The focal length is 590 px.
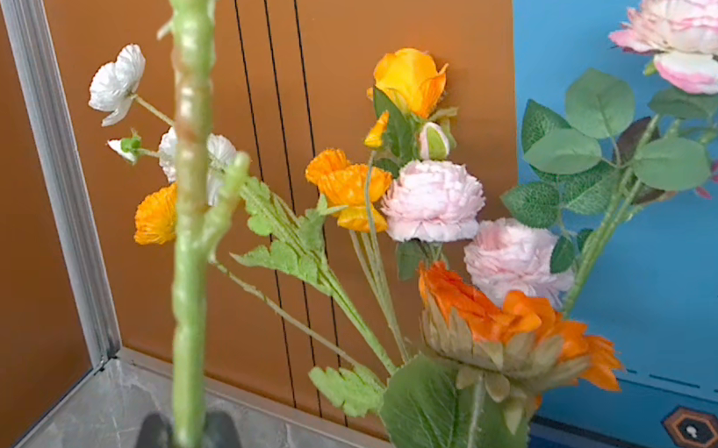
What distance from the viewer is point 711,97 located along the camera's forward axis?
39.7 centimetres

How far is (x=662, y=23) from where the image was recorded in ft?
1.245

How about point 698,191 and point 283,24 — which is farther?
point 283,24

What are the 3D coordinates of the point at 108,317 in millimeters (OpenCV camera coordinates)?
(-413, 150, 948)

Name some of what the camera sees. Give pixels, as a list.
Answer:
- long green flower stem (191, 143)

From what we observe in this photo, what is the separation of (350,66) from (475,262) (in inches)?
8.77

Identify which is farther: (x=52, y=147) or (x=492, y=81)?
(x=52, y=147)

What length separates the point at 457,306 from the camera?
0.315 meters

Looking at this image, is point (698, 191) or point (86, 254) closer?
point (698, 191)

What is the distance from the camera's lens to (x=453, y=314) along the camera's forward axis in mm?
317

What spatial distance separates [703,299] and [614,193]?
0.729 feet

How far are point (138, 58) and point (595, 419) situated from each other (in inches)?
21.82

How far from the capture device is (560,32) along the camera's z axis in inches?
21.48

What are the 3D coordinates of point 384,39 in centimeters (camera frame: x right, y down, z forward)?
(2.3, -17.2, 59.3)

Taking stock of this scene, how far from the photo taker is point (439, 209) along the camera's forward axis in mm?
467

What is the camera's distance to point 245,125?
2.285 feet

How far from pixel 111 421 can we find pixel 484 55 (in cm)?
65.5

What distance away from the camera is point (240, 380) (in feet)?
2.937
